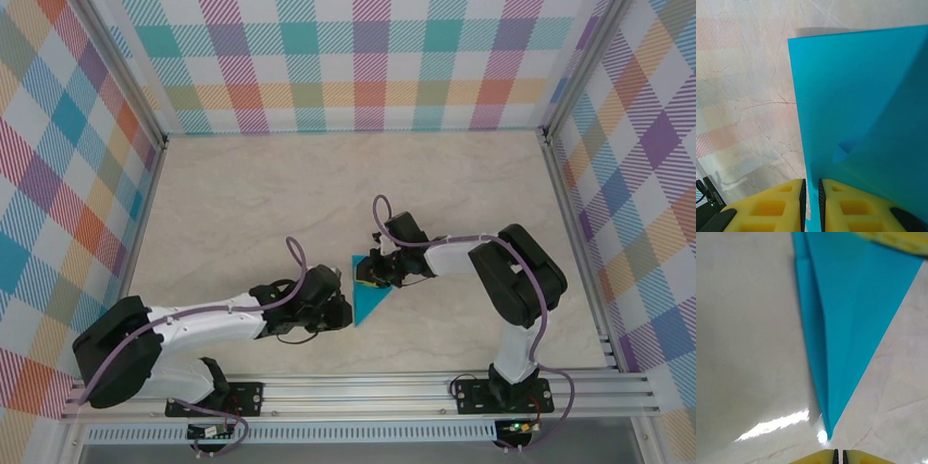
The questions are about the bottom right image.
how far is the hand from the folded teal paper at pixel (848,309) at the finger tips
Around 8.3 centimeters
